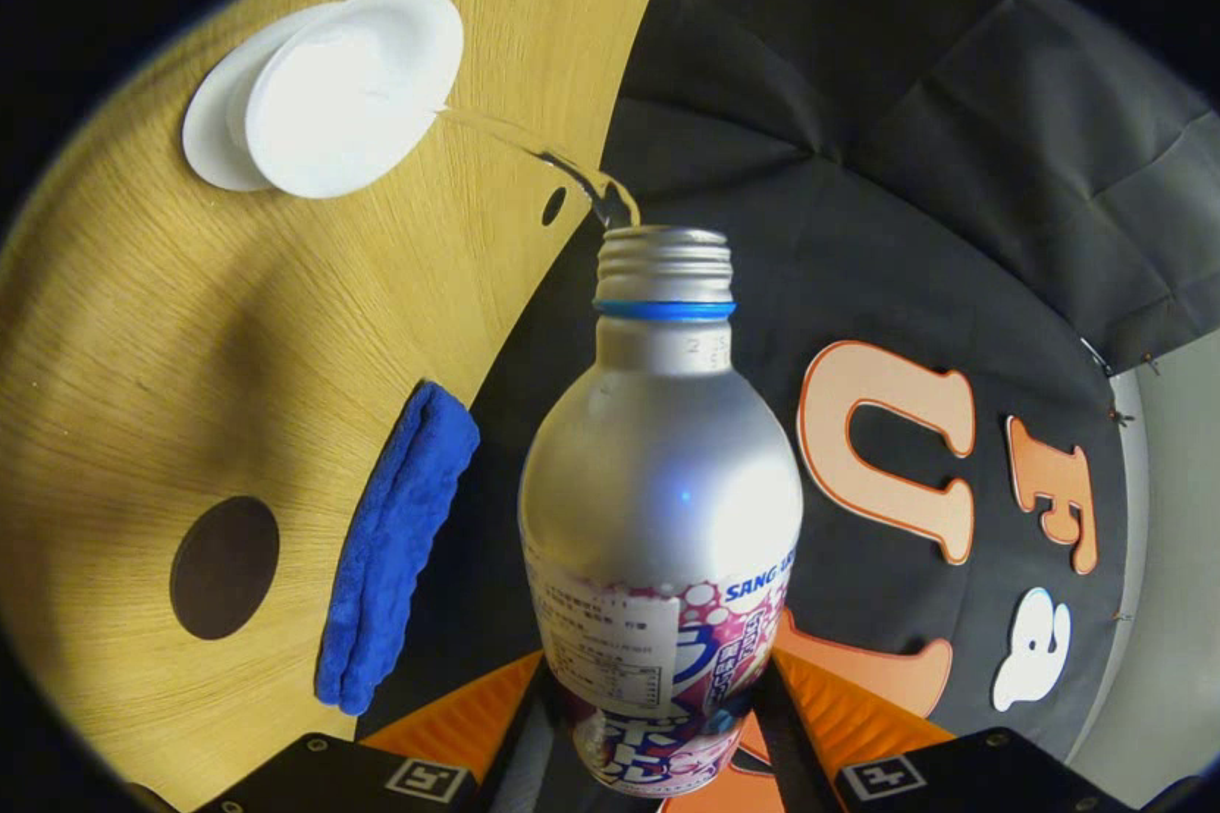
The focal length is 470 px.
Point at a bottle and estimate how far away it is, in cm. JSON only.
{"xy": [659, 493], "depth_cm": 7.5}
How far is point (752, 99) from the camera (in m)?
0.498
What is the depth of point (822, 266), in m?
0.572
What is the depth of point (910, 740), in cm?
7.2
